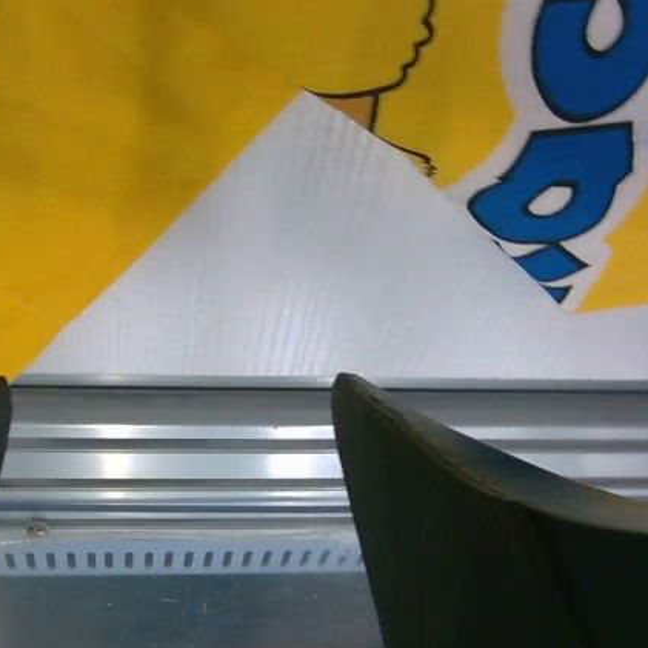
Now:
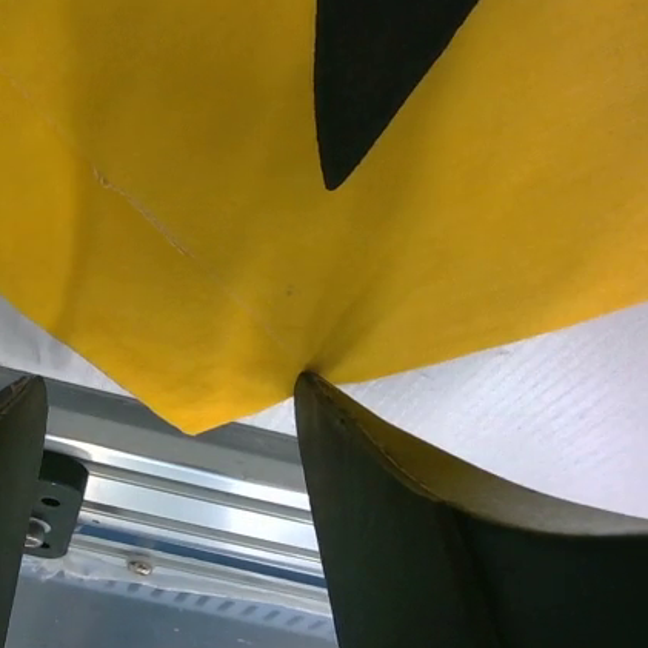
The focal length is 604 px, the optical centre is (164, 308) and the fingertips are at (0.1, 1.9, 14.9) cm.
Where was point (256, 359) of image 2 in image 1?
[8, 314]
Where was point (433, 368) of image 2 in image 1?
[112, 290]
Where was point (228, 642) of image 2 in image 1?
[154, 605]
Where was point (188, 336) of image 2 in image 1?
out of view
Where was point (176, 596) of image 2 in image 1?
[77, 554]
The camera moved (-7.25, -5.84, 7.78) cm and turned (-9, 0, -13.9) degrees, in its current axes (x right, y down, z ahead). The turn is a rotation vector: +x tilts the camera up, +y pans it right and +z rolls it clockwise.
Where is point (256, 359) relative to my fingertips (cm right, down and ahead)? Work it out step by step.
In image 1: (8, 314)
Lens distortion: small
With the camera's turn undone = (8, 314) rotated by (9, 0, 13.9) degrees = (20, 181)
Parallax in x = 20 − 256 = -236 px
Pixels from centre = 20 − 164 = -144 px
Depth = (focal length × move right − pixels from centre × move ahead) ÷ parallax = (604 × (-7.25) − (-144) × 7.78) ÷ (-236) = (-4379 − (-1120.32)) ÷ (-236) = -3258.68 ÷ (-236) = 13.8 cm
Right of the camera = (x − centre x) × depth ÷ focal length = (256 − 164) × 13.8 ÷ 604 = 2.1 cm
Down from the camera = (y − centre y) × depth ÷ focal length = (359 − 308) × 13.8 ÷ 604 = 1.2 cm
Offset = (right, down, depth) − fingertips = (2.1, 1.2, 13.8) − (0.1, 1.9, 14.9) = (2.0, -0.7, -1.1) cm
Would closing now pinch that exact spot? maybe
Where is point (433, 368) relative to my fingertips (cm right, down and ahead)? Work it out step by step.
In image 1: (112, 290)
Lens distortion: small
With the camera's turn undone = (112, 290) rotated by (9, 0, 13.9) degrees = (129, 182)
Parallax in x = 129 − 433 = -304 px
Pixels from centre = 129 − 164 = -35 px
Depth = (focal length × move right − pixels from centre × move ahead) ÷ parallax = (604 × (-7.25) − (-35) × 7.78) ÷ (-304) = (-4379 − (-272.3)) ÷ (-304) = -4106.7 ÷ (-304) = 13.5 cm
Right of the camera = (x − centre x) × depth ÷ focal length = (433 − 164) × 13.5 ÷ 604 = 6.0 cm
Down from the camera = (y − centre y) × depth ÷ focal length = (368 − 308) × 13.5 ÷ 604 = 1.3 cm
Offset = (right, down, depth) − fingertips = (6.0, 1.3, 13.5) − (0.1, 1.9, 14.9) = (5.9, -0.6, -1.4) cm
Would closing now pinch that exact spot? no
